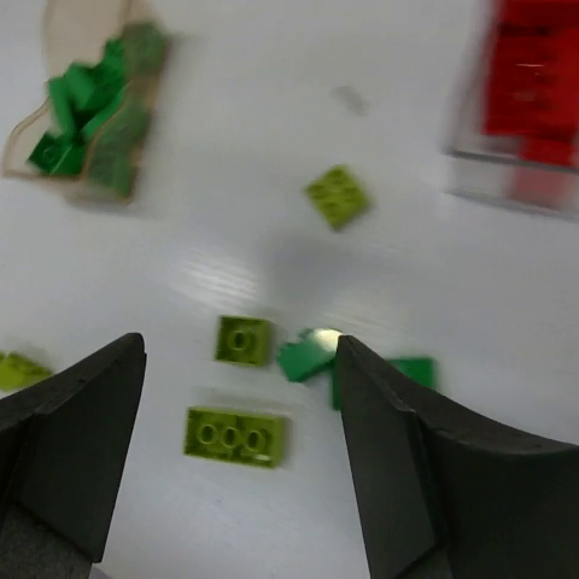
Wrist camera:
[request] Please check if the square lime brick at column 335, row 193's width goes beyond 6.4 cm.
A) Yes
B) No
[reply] B) No
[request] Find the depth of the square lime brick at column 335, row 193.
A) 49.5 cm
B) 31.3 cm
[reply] B) 31.3 cm
